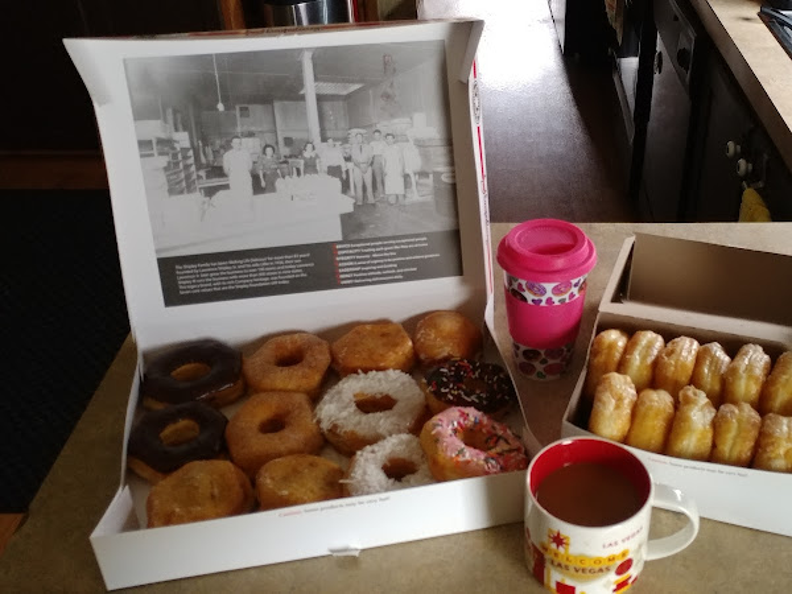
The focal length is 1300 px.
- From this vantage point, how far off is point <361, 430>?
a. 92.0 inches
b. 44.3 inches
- b.
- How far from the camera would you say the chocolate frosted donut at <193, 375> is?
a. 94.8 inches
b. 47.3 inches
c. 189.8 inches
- b.
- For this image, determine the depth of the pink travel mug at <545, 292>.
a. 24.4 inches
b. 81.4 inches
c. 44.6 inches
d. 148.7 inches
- c.
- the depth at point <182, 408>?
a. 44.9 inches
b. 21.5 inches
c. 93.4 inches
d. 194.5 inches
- a.
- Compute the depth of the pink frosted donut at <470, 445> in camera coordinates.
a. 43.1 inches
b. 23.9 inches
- a.
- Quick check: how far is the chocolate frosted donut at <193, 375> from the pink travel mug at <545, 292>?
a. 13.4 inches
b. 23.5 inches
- a.
